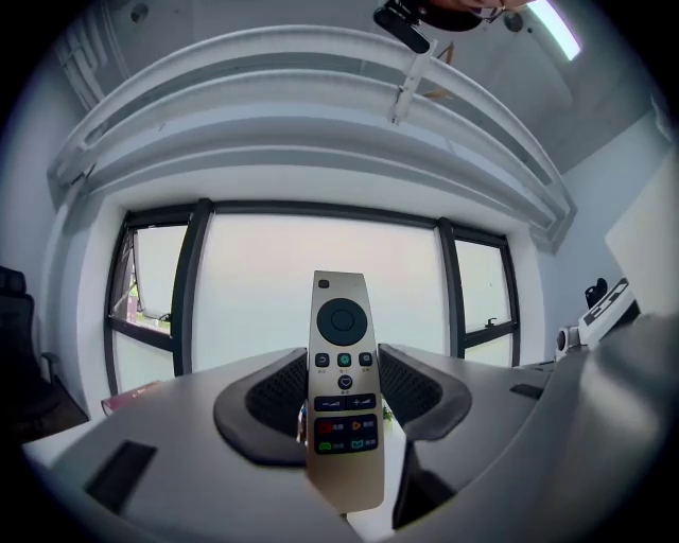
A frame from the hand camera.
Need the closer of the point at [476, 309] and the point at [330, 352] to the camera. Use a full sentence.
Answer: From the camera's viewpoint, the closer of the point at [476, 309] and the point at [330, 352] is the point at [330, 352].
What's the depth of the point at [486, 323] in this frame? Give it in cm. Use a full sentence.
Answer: The depth of the point at [486, 323] is 99.9 centimetres.
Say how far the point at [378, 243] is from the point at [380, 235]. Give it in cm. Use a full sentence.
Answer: A straight line from the point at [378, 243] to the point at [380, 235] would be 5.8 centimetres long.
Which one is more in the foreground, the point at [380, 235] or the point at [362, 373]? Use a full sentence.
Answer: Between the point at [380, 235] and the point at [362, 373], the lens is nearest to the point at [362, 373].
